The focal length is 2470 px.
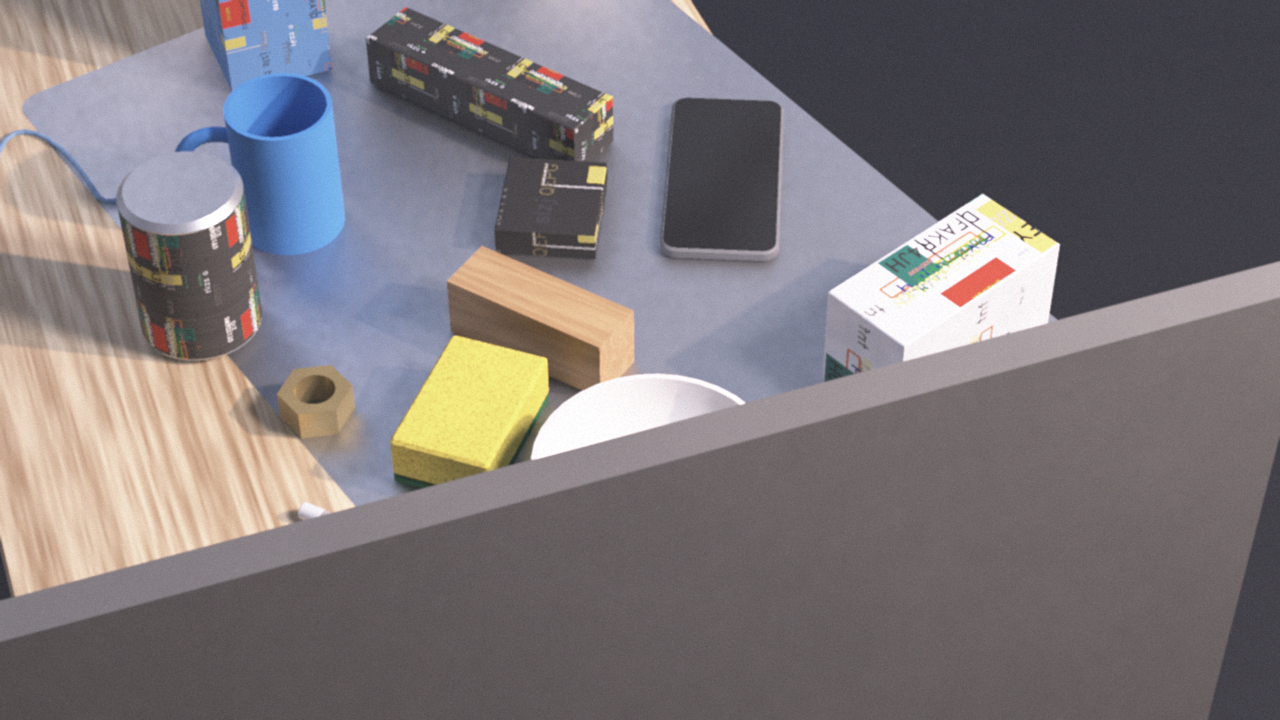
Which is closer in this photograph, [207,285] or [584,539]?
[584,539]

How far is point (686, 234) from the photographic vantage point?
1.574 metres

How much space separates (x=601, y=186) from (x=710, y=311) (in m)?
0.119

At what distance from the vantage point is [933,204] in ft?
8.498

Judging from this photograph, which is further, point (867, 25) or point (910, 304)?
point (867, 25)

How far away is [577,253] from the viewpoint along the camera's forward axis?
1.566 metres

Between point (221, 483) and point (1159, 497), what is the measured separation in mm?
570

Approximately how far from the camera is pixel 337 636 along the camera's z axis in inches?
38.83

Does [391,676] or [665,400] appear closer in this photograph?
[391,676]

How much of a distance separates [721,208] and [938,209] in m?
1.028

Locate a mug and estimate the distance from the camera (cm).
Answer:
(285, 166), 152.3 cm

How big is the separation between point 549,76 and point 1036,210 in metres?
1.055

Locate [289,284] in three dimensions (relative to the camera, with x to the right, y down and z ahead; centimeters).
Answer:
(-22.0, -4.7, 155.4)

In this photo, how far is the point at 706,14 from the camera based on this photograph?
2830 millimetres

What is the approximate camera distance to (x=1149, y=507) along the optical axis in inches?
44.23

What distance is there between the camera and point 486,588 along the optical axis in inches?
39.32

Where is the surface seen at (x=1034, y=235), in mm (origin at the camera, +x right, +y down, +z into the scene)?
(234, -74, 1470)

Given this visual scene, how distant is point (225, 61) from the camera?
1681 millimetres
